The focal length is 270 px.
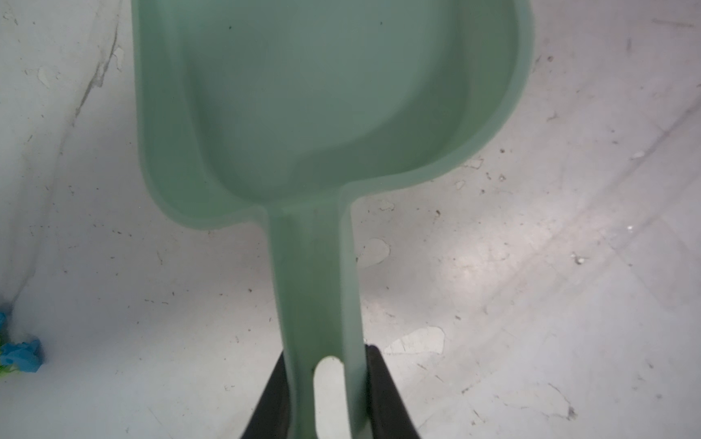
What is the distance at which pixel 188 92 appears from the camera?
0.131m

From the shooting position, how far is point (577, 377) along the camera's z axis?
130 millimetres

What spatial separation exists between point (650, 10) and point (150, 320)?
0.268 m

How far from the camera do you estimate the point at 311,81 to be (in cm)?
12.0

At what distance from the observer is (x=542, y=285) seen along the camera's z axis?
12.5 centimetres

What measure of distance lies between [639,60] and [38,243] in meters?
0.323

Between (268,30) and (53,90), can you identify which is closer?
(268,30)

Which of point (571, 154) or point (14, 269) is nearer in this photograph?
point (571, 154)

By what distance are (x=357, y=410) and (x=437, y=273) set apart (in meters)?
0.075

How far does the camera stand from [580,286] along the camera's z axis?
12.2 centimetres

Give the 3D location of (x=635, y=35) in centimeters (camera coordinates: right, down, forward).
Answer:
(10.2, -6.2, 10.3)

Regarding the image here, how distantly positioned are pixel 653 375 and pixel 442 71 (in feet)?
0.478

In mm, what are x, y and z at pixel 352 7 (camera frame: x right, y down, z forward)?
(0, -84, 113)

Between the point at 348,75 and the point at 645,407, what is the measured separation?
0.599 ft

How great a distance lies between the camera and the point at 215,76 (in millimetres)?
127

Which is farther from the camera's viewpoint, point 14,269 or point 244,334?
point 14,269

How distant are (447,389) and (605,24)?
15.5 centimetres

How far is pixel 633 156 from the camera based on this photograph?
0.363ft

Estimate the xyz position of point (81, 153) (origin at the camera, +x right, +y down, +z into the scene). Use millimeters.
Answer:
(-158, -36, 148)

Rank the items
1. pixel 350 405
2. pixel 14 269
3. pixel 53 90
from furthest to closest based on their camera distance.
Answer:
pixel 14 269
pixel 53 90
pixel 350 405

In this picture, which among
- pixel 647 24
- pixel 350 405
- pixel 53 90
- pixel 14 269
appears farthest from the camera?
pixel 14 269

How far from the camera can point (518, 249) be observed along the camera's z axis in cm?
12.3

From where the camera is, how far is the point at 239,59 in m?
0.124
